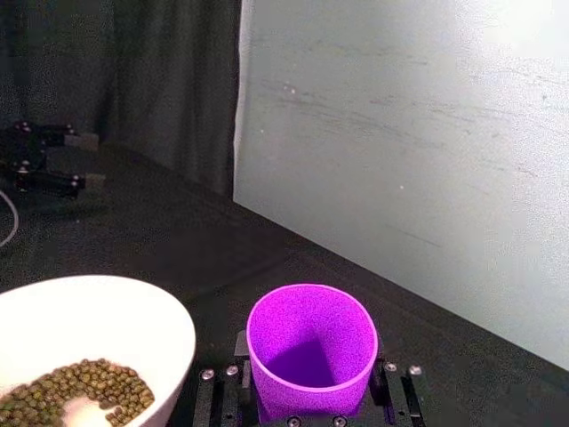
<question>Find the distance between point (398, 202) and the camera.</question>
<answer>Roughly 28.6in.</answer>
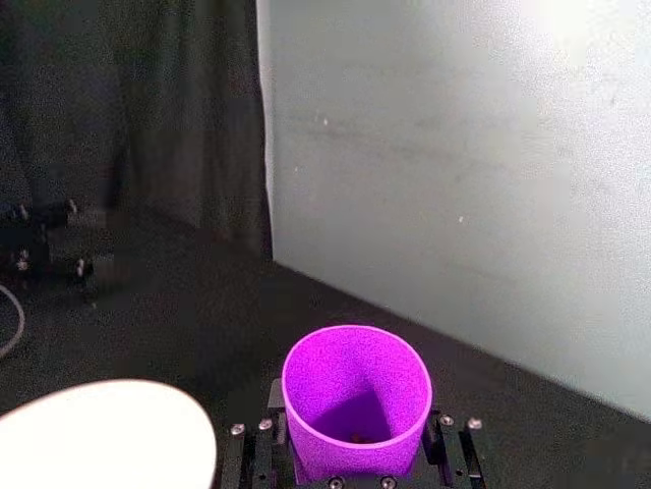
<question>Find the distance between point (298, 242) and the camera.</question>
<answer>Roughly 39.4in.</answer>
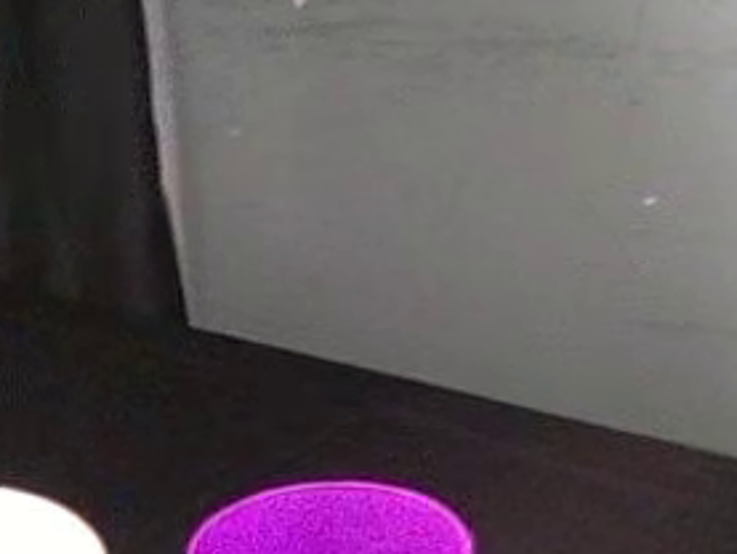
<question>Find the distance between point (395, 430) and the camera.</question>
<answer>Roughly 19.3in.</answer>
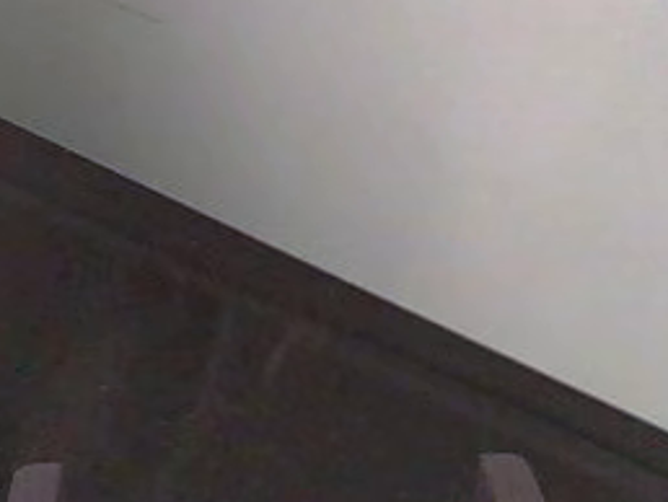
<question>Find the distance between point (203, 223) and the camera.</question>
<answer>Roughly 16.7in.</answer>
